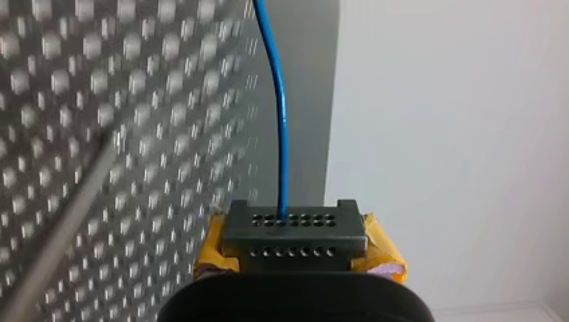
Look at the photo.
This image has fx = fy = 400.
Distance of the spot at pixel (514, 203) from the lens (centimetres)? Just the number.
112.3
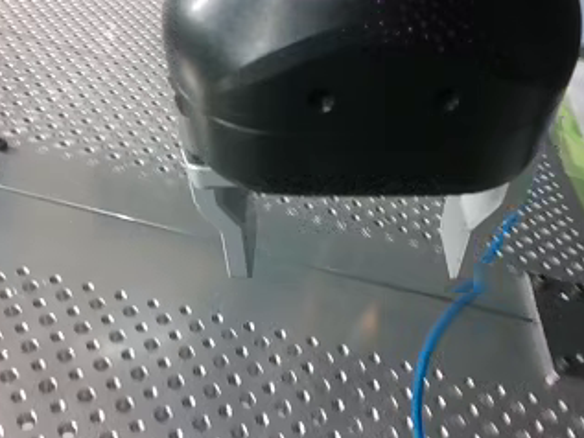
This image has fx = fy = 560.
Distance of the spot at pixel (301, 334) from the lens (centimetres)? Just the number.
34.6
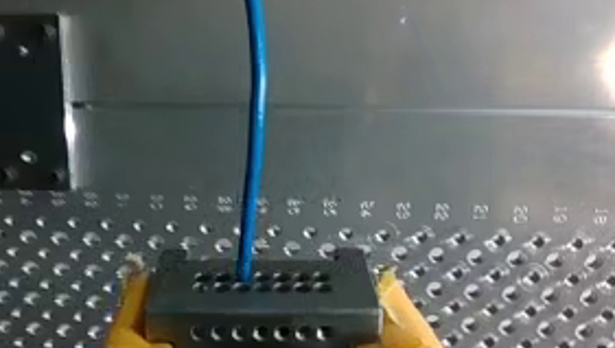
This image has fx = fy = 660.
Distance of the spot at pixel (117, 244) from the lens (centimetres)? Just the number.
38.1
